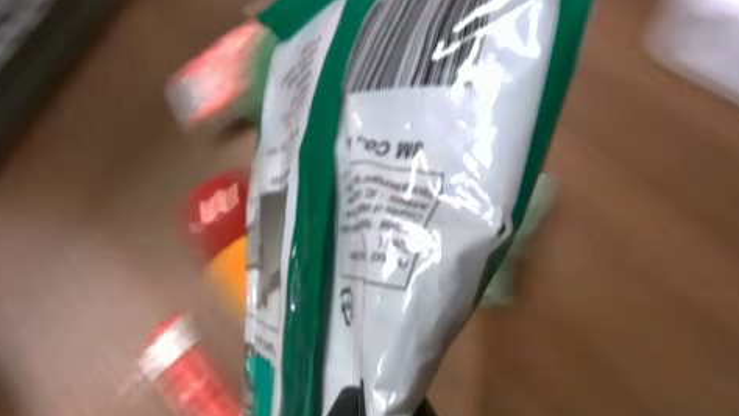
Distance between the spot at (379, 108) and the spot at (669, 412) please
(Unit: mm) Roughly is fine.
Answer: 267 mm.
Distance between the spot at (239, 164) and the spot at (613, 133) please
(Unit: mm) Roughly is fine.
Answer: 261 mm.
Distance between the spot at (208, 38) and the spot at (705, 259) please
(Unit: mm) Roughly is fine.
Answer: 396 mm.
Tell me the distance from the viewpoint to the spot at (669, 412). (Unit: mm) Roughly is fine.
Answer: 266 mm.
